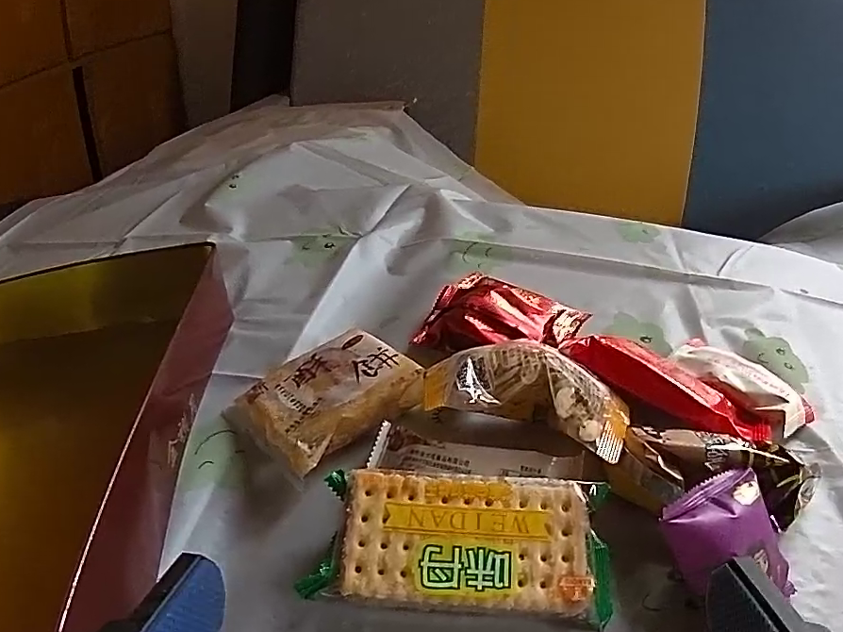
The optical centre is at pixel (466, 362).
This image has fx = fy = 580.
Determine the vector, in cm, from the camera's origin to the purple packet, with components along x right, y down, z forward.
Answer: (9.2, 5.1, 18.6)
